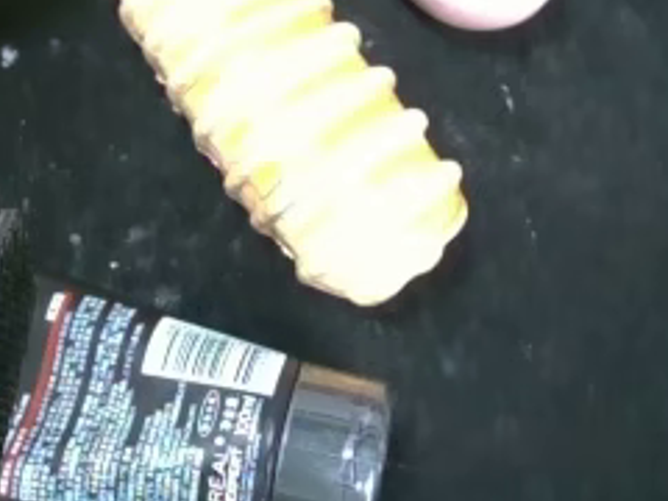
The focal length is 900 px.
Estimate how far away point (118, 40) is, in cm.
30.1
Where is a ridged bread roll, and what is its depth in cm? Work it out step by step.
Pixel: (338, 176)
Edge pixels: (206, 151), (357, 33)
Size in the image = √((357 - 206)² + (151 - 33)²) = 192 px
Actual size ≈ 6.1 cm
Depth = focal length × actual size / size in the image = 900 × 6.1 / 192 = 28.6 cm
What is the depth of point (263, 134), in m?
0.27
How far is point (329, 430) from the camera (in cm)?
22.7
